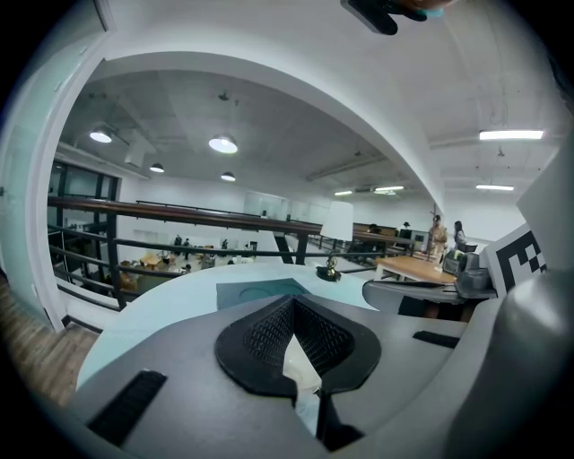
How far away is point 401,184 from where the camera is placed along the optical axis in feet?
13.973

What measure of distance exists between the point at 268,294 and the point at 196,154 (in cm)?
580.7

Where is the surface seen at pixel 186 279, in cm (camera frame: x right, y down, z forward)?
(-35.7, 17.4, 38.8)

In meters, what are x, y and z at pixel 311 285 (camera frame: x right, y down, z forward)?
(0.088, 0.236, 0.541)

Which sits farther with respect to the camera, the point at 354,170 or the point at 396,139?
the point at 354,170

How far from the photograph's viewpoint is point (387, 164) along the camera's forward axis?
11.789ft

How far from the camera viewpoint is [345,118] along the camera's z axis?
1.095 metres

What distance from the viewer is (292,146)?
382.7 cm

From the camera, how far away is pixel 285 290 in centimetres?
34.7

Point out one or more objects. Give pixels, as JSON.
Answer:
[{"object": "cup", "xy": [300, 364]}]

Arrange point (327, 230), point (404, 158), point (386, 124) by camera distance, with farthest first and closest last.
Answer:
1. point (404, 158)
2. point (386, 124)
3. point (327, 230)

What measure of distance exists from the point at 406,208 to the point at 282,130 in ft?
17.650

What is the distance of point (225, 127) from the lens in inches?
114.53

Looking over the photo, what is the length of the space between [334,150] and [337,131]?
87.8 centimetres

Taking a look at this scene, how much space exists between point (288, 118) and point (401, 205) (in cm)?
531.5

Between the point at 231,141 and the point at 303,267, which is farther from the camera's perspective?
the point at 231,141

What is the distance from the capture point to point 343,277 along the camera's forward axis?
67.2 cm

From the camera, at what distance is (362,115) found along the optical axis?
3.439ft
